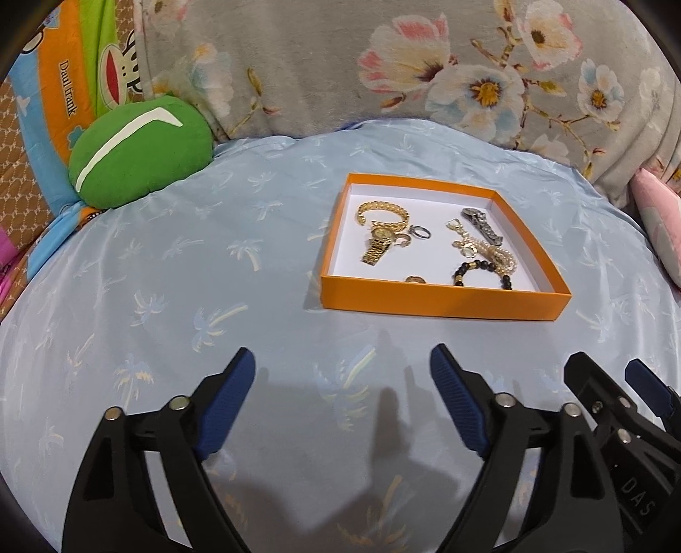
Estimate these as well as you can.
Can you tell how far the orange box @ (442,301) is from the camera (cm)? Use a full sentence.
Measured from the camera, the orange box @ (442,301) is 17.1 cm away.
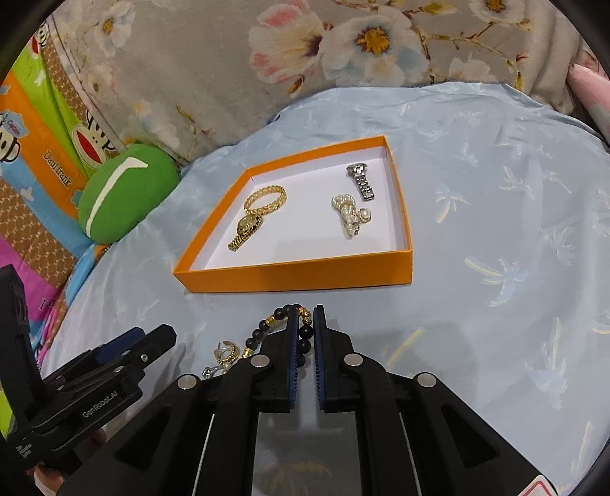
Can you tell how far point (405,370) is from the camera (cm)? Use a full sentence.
Measured from the camera, point (405,370) is 11.0 cm away.
